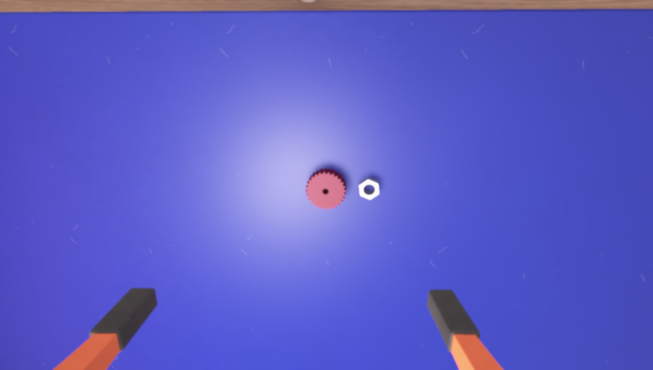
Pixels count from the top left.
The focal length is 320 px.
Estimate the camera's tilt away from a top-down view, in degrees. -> 22 deg
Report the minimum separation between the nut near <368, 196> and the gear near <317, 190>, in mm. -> 14 mm
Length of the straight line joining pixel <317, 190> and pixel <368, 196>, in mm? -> 53 mm
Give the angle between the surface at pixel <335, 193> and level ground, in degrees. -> 0 deg
